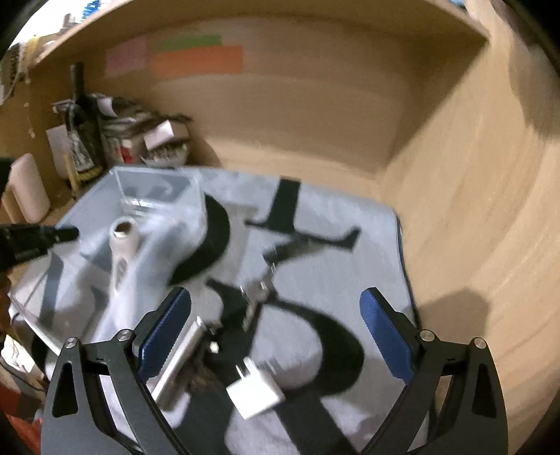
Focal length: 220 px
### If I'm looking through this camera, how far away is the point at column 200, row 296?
22.3 centimeters

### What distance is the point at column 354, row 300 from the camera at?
23.6 centimeters

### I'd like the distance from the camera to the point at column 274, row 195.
37.3 centimeters

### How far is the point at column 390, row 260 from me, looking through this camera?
28.4 centimeters

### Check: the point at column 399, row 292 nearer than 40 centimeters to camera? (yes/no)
yes

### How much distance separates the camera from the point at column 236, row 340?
19.1 centimeters

